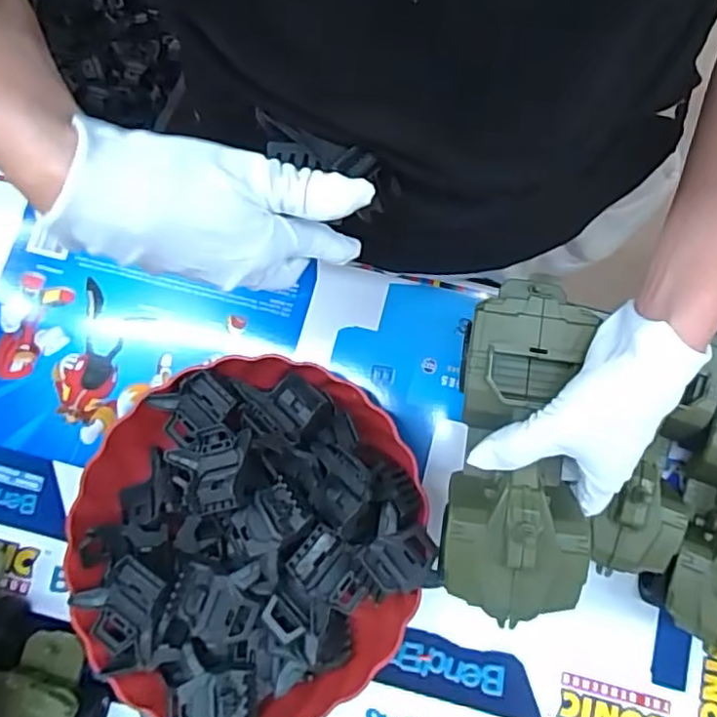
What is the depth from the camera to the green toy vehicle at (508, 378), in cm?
36.9
